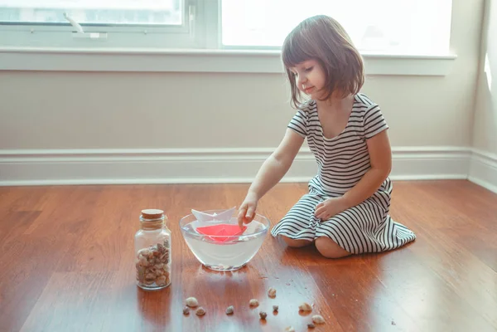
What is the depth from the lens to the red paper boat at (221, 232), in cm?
138.8
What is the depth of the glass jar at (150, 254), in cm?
123.0
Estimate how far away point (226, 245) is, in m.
1.33
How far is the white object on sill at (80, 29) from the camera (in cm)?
218.4
